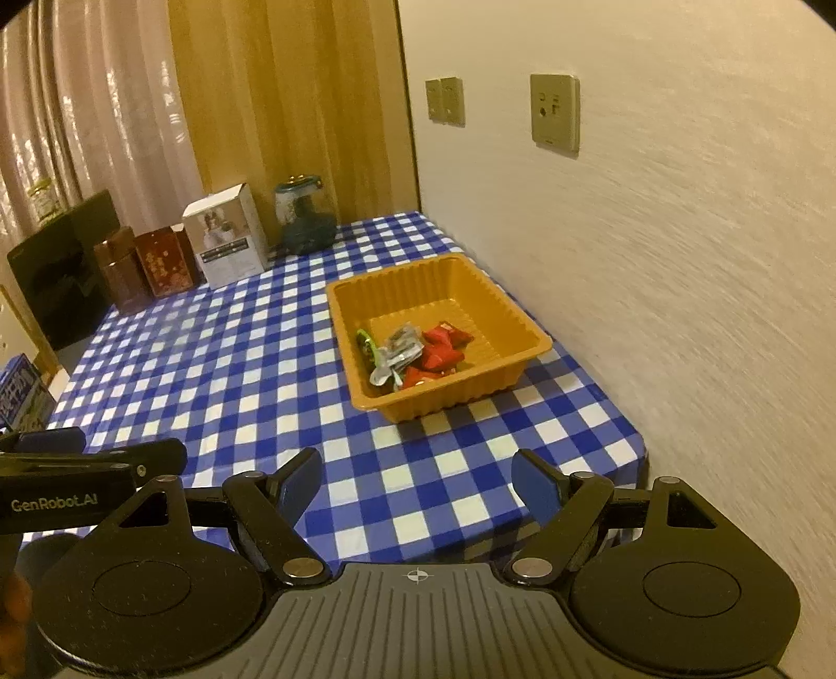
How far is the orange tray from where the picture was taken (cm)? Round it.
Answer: 42
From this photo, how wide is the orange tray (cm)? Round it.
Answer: 21
